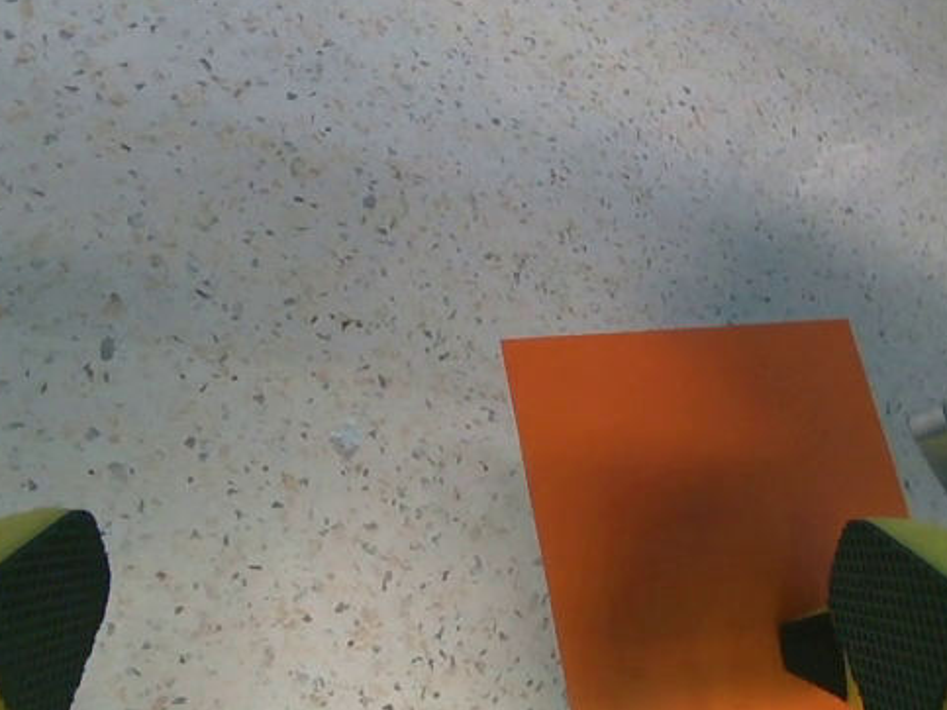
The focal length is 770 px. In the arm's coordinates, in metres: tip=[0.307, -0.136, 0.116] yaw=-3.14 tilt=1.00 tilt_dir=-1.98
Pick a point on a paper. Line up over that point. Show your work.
Paper: pixel (693, 489)
Going straight down, the gripper lands at: (226, 571)
Error right in the image ≈ 0.154 m
Error up in the image ≈ 0.030 m
Image right, in the arm's axes = (cos(yaw), sin(yaw)) = (cos(-3.14), sin(-3.14)) = (-1.000, -0.002)
Image up, in the arm's axes = (-sin(yaw), cos(yaw)) = (0.002, -1.000)
Move = error right × image right + error up × image up = 0.154 × (-1.000, -0.002) + 0.030 × (0.002, -1.000) = (-0.154, -0.030) m
Goal = tip + move = (0.307, -0.136) + (-0.154, -0.030) = (0.153, -0.166) m
Length of the move = √((-0.154)² + (-0.030)²) = 0.157 m
Lined up already (within 0.02 m)? 0.157 ≥ 0.02, so no
